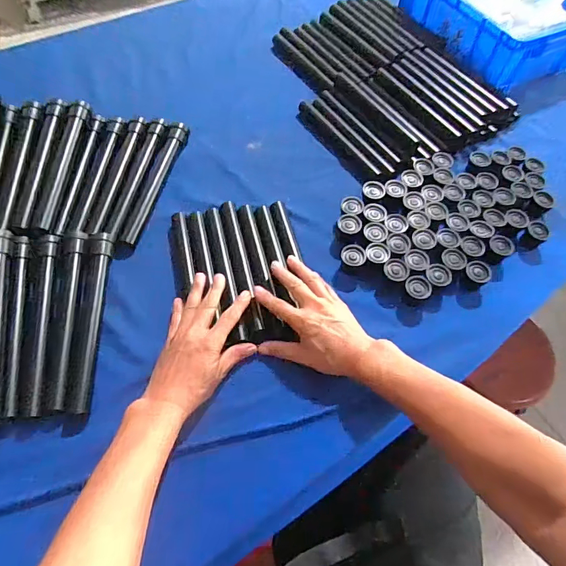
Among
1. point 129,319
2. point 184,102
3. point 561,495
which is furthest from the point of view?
point 184,102

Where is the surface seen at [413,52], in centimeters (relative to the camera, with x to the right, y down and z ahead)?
(25.8, -45.3, 78.3)

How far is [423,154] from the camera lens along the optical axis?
68.0 centimetres

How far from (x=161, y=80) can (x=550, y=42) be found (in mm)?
739

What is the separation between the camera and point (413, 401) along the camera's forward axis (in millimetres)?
433

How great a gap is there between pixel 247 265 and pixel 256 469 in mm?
260

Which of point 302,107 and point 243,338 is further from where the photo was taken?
point 302,107

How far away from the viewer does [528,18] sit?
768 millimetres

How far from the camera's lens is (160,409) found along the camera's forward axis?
44.2 cm

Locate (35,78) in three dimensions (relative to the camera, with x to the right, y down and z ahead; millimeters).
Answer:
(-450, -375, 759)

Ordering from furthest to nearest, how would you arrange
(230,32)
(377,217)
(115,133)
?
(230,32) → (115,133) → (377,217)

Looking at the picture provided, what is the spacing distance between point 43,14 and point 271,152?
193.0cm

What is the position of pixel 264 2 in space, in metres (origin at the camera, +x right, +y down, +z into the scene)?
(-0.040, -0.623, 0.894)

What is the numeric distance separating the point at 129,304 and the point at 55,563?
0.30m

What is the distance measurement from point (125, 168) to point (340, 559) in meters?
0.62

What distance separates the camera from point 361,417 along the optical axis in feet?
1.69

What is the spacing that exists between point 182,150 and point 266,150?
0.14 metres

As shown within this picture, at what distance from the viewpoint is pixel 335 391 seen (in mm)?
515

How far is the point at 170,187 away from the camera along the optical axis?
0.67 meters

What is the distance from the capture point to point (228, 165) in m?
0.70

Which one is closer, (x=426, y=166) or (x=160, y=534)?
(x=160, y=534)

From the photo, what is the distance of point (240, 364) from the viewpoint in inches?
20.88

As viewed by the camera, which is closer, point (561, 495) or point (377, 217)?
point (561, 495)
